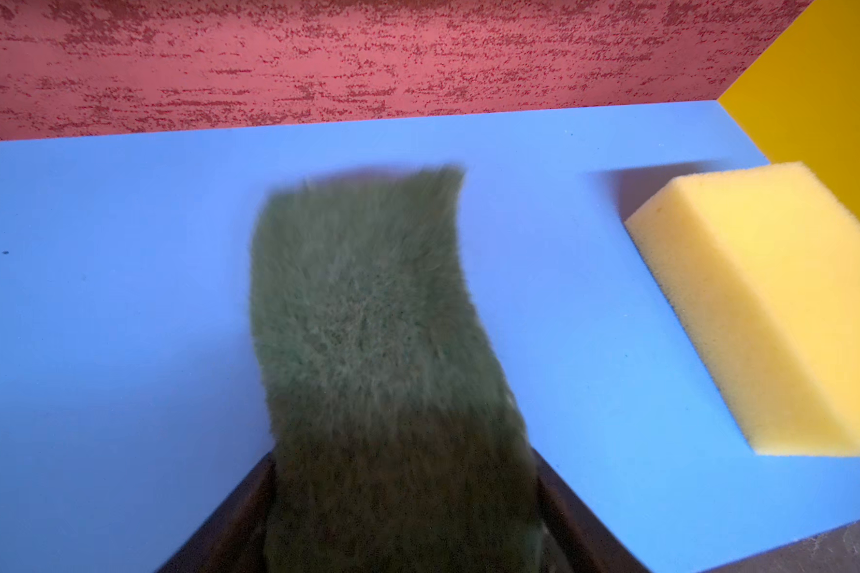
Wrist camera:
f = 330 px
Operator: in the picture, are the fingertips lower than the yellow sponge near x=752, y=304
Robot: Yes.
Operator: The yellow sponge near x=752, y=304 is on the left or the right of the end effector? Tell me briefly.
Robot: Right, that's it.
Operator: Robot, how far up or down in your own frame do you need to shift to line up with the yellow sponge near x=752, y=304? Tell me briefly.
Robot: Moving 30mm up aligns it.
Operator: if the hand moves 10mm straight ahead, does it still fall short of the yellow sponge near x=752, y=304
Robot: yes
